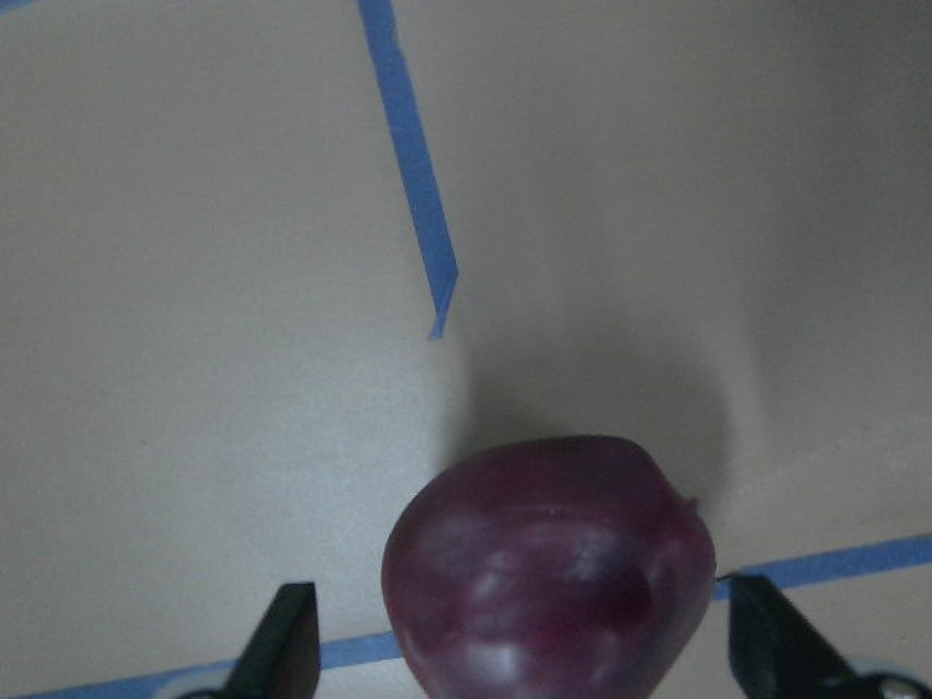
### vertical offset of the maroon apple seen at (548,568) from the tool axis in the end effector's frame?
up 0.3 cm

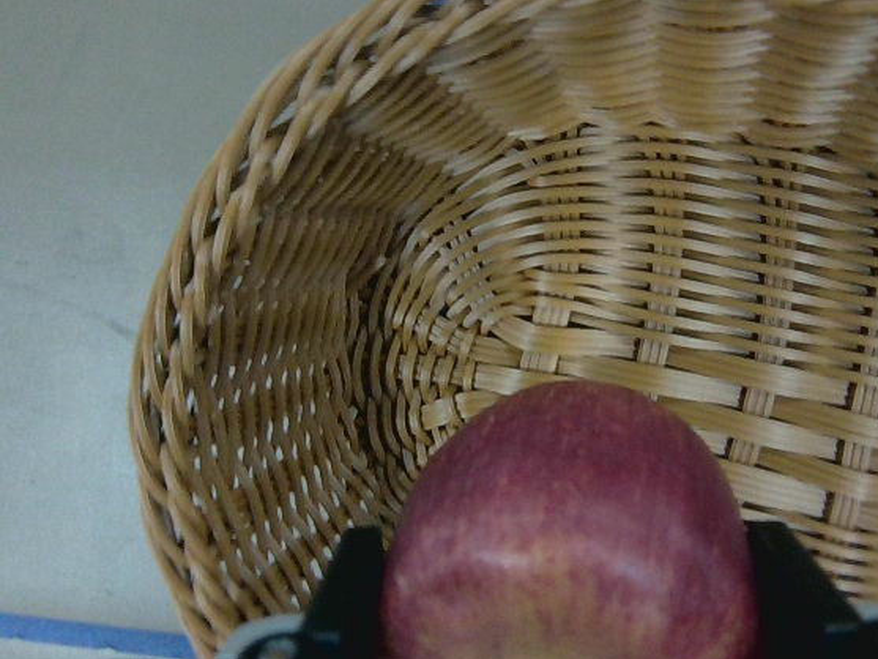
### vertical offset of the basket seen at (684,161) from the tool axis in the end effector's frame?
up 8.8 cm

